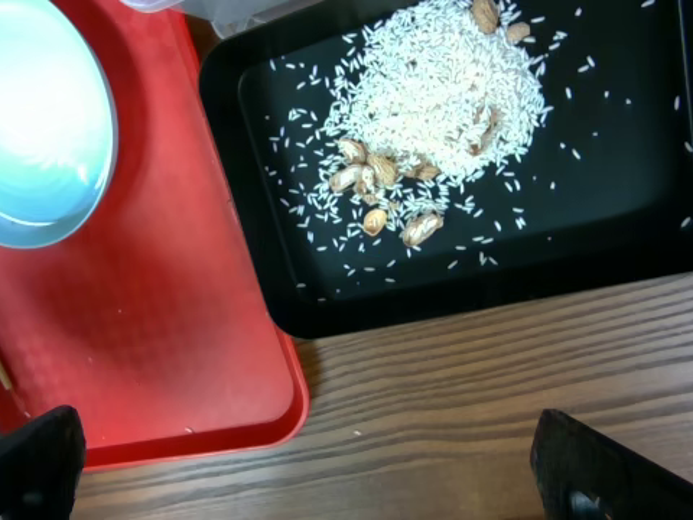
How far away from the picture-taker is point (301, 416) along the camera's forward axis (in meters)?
0.35

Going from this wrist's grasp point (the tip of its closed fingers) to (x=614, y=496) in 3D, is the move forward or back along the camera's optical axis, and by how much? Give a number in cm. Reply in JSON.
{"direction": "back", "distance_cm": 2.1}

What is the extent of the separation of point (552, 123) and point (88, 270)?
34.3 centimetres

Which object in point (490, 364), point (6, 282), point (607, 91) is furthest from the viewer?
point (6, 282)

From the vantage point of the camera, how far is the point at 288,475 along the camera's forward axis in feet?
1.24

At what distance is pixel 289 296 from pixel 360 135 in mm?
119

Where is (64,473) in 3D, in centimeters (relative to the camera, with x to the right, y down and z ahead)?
(-5.3, 4.0, 8.3)

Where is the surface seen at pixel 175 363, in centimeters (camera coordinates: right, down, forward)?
(-13.7, 8.3, 36.5)

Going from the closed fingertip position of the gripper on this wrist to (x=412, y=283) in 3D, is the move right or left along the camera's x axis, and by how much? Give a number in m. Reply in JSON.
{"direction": "right", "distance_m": 0.052}

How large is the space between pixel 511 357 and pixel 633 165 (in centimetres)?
13.9

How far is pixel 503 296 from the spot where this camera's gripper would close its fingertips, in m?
0.22

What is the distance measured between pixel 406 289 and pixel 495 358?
78 millimetres

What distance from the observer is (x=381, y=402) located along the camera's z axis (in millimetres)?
349

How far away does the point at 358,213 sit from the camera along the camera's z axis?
311 mm

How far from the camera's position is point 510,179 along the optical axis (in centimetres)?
29.3

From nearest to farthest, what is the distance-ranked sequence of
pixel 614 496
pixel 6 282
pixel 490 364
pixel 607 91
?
1. pixel 614 496
2. pixel 607 91
3. pixel 490 364
4. pixel 6 282

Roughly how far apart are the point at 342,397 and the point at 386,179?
166 millimetres

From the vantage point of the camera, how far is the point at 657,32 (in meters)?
0.26

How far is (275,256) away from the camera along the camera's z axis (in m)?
0.32

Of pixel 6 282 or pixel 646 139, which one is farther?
pixel 6 282

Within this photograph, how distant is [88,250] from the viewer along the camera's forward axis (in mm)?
350

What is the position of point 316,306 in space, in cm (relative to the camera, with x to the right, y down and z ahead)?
(-2.2, 3.3, 33.2)

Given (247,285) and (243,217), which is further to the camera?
(247,285)

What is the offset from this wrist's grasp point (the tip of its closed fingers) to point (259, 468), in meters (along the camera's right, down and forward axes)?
(-0.064, 0.138, 0.287)

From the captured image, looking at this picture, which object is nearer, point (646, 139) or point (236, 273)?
point (646, 139)

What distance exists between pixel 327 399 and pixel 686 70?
301 mm

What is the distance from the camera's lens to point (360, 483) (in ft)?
1.22
